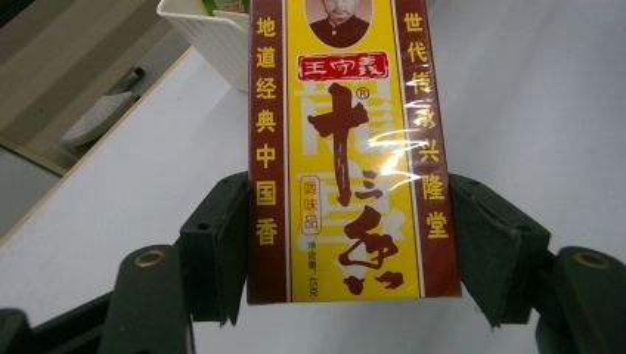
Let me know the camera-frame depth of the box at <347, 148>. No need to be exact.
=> 3 inches
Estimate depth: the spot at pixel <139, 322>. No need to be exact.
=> 2 inches
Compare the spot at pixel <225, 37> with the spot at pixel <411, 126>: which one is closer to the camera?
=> the spot at pixel <411, 126>
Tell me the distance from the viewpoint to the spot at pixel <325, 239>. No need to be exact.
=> 3 inches
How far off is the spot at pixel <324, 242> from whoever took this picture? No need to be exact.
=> 3 inches
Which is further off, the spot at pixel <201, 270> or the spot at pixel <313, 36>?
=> the spot at pixel <313, 36>
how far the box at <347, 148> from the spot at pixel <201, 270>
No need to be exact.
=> 2 inches
